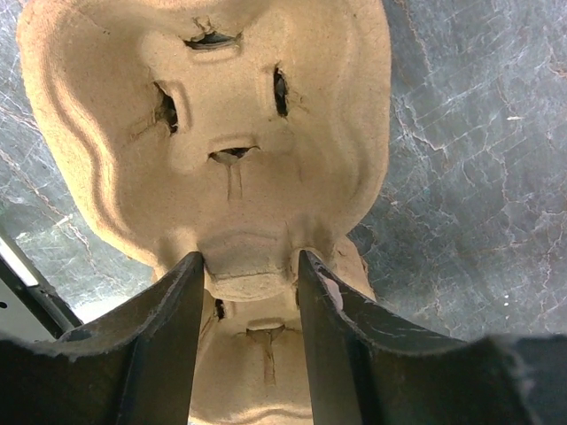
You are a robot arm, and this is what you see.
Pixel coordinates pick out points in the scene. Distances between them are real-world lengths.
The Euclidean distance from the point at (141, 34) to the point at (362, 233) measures 16.4 cm.
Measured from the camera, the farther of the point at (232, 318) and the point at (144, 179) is the point at (232, 318).
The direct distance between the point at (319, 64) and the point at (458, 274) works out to 18.9 cm.
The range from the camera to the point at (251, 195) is 15.2 cm.
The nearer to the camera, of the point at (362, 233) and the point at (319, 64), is the point at (319, 64).
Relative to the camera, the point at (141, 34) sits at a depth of 12.6 cm.
